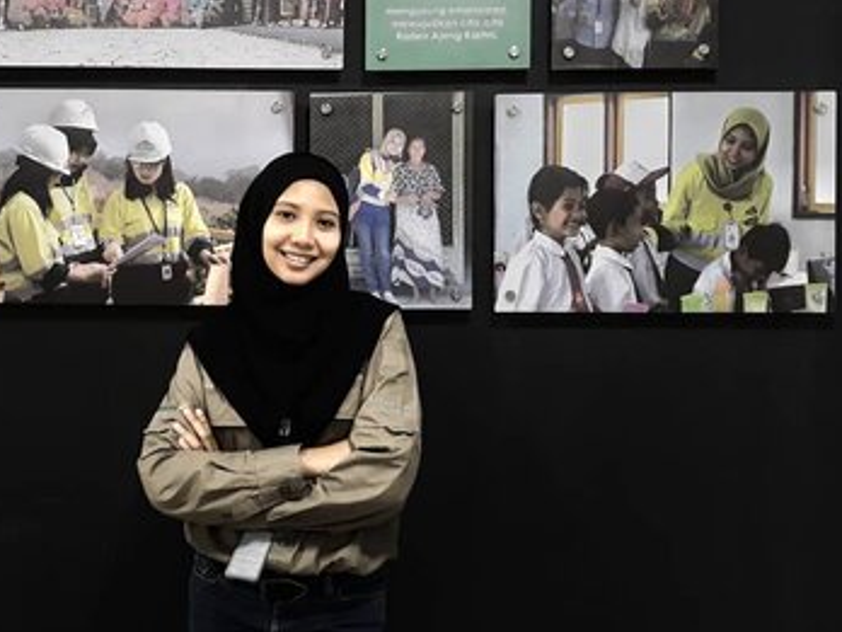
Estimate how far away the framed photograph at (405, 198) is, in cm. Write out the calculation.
Edge pixels: (402, 91), (404, 308)
Actual size ≈ 37.8 cm
Size in pixels = √((404 − 402)² + (308 − 91)²) = 217 px
Focal length ≈ 930 px
Depth = focal length × actual size / size in pixels = 930 × 37.8 / 217 = 162.0 cm
